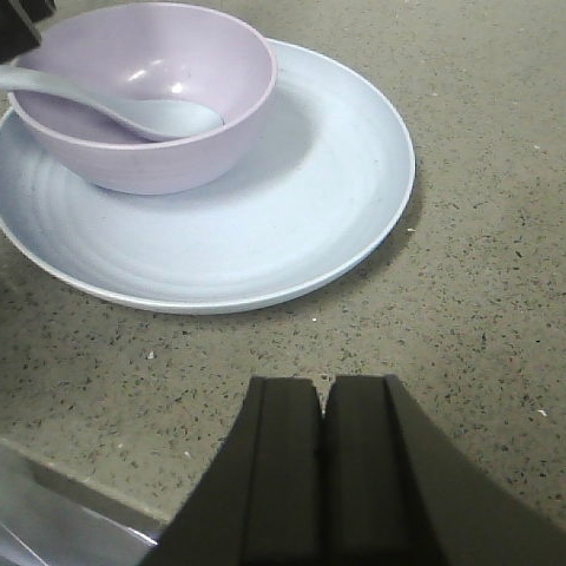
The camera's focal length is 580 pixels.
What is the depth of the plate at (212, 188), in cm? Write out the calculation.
Real size ≈ 20.8 cm
Edges: (12, 242), (409, 137)
Size in the image = √((409 − 12)² + (242 − 137)²) = 411 px
Distance from the camera = focal length × real size / size in the image = 580 × 20.8 / 411 = 29.4 cm
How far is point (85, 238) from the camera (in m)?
0.292
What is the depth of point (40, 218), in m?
0.291
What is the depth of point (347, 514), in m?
0.077
